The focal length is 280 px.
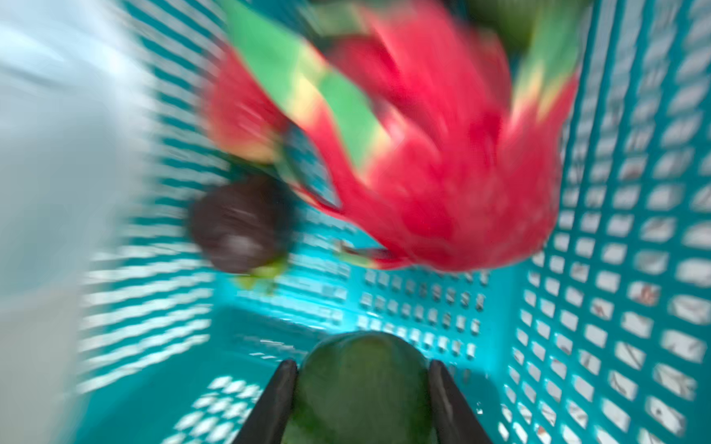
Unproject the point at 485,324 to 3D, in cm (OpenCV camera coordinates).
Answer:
(8.3, 6.1, 17.3)

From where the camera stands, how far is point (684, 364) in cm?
8.1

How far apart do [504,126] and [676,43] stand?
69mm

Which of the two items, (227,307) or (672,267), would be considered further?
(227,307)

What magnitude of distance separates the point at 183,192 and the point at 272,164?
55mm

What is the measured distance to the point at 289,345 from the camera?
0.20 m

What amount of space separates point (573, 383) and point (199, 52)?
0.24 m

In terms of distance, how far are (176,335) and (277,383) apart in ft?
0.45

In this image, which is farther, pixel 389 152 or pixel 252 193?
pixel 252 193

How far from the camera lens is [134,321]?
15.6cm

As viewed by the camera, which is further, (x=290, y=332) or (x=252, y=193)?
(x=290, y=332)

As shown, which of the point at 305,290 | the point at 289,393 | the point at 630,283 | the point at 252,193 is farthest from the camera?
the point at 305,290

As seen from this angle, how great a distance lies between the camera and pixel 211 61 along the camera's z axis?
165 millimetres

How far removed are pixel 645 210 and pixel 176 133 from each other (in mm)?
217

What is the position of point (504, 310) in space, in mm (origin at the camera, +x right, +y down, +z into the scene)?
(94, 52, 170)

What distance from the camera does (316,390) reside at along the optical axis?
0.08 metres

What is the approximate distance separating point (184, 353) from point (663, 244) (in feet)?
0.82

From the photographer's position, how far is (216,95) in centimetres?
15.0

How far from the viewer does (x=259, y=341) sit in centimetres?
20.6

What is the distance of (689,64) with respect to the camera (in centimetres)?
8.9

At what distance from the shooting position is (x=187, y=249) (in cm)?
17.6

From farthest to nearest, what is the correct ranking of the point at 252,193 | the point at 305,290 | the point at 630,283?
the point at 305,290 → the point at 252,193 → the point at 630,283

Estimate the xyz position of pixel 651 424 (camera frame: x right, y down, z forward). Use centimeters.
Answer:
(9.5, 6.1, 8.6)
